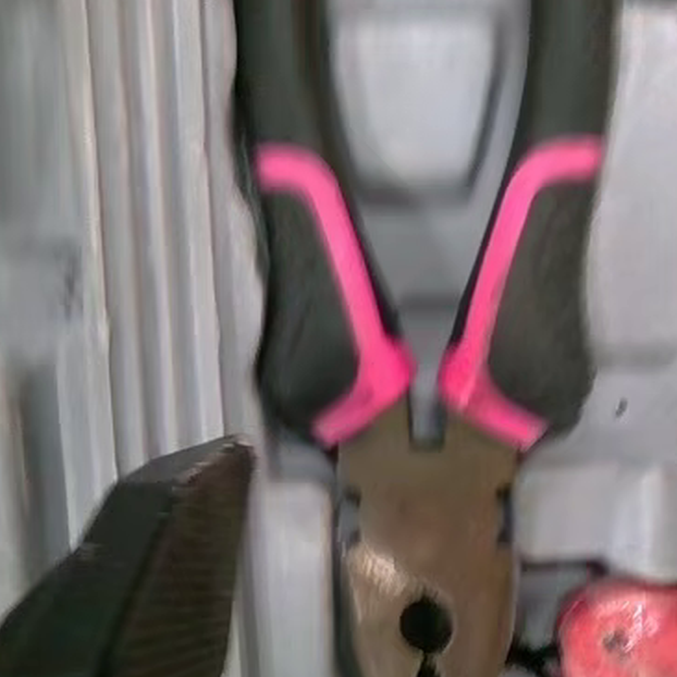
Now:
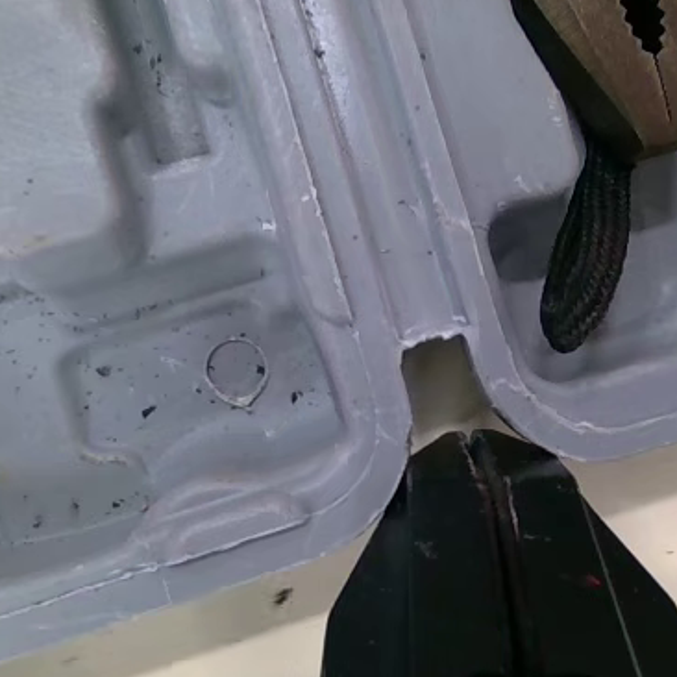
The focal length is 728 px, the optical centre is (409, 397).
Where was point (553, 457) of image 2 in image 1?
out of view
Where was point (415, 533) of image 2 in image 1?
out of view
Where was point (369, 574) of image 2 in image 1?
on the gripper
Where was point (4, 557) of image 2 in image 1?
out of view
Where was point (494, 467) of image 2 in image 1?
out of view
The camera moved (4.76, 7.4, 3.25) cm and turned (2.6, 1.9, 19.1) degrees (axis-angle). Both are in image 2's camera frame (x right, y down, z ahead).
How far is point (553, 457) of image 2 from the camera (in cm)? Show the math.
Match in image 1: out of view, so can't triangulate
Depth by eye ≈ 8.6 cm
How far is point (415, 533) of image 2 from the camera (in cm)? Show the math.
Match in image 1: out of view, so can't triangulate
Depth by eye ≈ 7.2 cm
